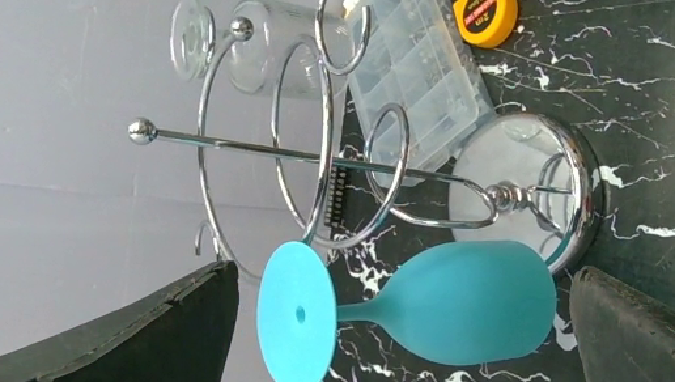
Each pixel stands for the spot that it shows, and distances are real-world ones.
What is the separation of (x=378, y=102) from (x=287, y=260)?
30.9 cm

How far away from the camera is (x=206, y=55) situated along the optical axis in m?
0.37

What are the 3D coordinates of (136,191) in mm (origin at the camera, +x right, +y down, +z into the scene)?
(-194, 1, 584)

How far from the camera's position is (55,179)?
0.55 metres

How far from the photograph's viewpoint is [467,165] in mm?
494

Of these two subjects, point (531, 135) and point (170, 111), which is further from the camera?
point (170, 111)

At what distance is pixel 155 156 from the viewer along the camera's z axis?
589 millimetres

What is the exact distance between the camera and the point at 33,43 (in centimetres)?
52.7

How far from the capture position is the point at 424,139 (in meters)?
0.52

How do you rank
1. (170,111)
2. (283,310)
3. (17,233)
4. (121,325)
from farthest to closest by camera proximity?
(170,111)
(17,233)
(283,310)
(121,325)

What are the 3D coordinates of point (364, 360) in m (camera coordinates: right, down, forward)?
(0.031, 0.190, 0.629)

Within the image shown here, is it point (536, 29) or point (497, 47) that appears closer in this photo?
point (536, 29)

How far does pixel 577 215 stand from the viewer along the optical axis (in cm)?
40.2

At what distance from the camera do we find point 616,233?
39.0 cm

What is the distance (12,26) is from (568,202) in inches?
19.04

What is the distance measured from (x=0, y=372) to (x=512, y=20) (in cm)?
47.3

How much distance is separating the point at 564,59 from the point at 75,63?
430 millimetres

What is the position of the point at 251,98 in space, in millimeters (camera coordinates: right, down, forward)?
(-90, -99, 633)

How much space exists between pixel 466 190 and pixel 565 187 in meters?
0.10

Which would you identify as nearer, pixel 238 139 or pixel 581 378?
pixel 581 378

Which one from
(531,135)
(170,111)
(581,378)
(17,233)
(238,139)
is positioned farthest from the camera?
(238,139)

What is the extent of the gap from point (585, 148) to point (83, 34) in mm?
451

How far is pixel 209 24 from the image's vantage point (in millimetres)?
366
